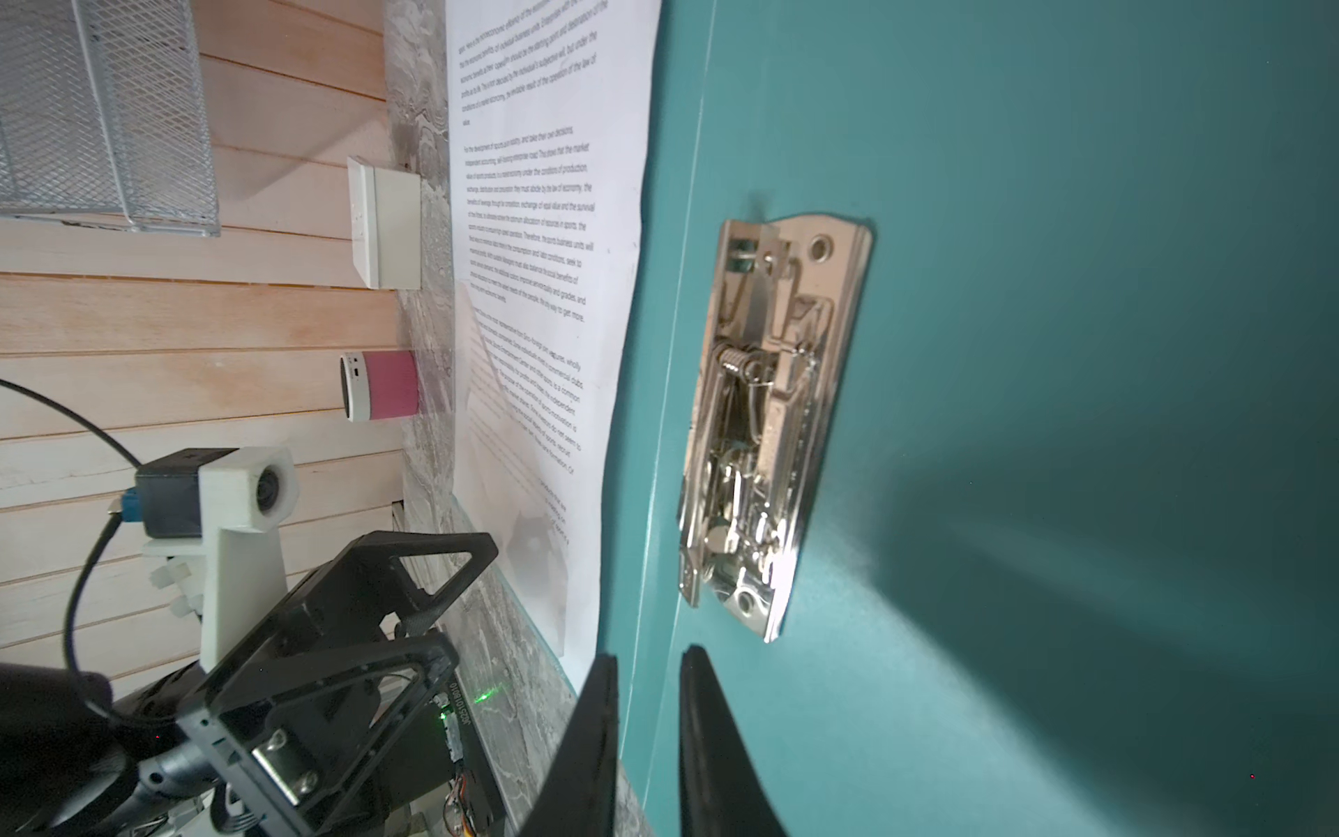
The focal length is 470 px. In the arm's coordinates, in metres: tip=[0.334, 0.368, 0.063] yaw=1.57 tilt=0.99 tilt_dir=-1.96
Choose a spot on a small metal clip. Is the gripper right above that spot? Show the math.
Small metal clip: at (788, 266)
Spot straight below the gripper: (775, 603)
Gap right in the image ≈ 0.003 m
Gap up in the image ≈ 0.078 m
Image right, in the arm's axes = (cos(yaw), sin(yaw)) = (cos(1.57), sin(1.57)) = (0.001, 1.000)
Image up, in the arm's axes = (-sin(yaw), cos(yaw)) = (-1.000, 0.001)
Move = gap right * image right + gap up * image up = 0.003 * (0.001, 1.000) + 0.078 * (-1.000, 0.001) = (-0.078, 0.003) m
Goal = tip + move = (0.334, 0.368) + (-0.078, 0.003) = (0.256, 0.371) m
Length of the move = sqrt((-0.078)^2 + 0.003^2) = 0.078 m
Lined up (within 0.02 m)? 0.078 >= 0.02, so no
